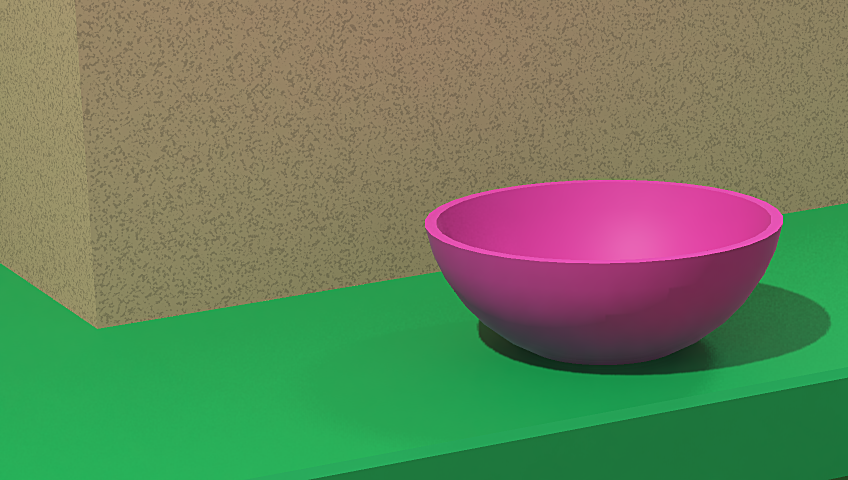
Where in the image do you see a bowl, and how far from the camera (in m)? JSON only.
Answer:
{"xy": [604, 292], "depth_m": 0.512}

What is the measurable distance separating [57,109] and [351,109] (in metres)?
0.083

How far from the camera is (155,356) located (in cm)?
56.0

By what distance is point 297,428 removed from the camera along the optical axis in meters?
0.500

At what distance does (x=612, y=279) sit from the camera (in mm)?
510

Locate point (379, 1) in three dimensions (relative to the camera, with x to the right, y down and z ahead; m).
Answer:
(-0.013, -0.068, 0.608)

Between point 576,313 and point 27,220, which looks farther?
point 27,220

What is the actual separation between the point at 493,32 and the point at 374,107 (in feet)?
0.144

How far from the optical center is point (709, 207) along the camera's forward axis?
22.85 inches

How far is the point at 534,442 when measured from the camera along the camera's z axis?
0.496 metres

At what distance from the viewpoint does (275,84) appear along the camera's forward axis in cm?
59.8

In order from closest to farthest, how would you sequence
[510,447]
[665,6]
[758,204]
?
[510,447] → [758,204] → [665,6]

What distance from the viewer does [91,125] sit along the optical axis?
1.884 feet

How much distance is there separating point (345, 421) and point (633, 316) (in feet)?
0.244

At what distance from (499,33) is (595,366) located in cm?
13.1

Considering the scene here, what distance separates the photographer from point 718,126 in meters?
0.674

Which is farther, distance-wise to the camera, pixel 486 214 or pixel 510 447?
pixel 486 214

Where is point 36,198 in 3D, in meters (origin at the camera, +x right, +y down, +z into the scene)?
(-0.112, -0.012, 0.619)
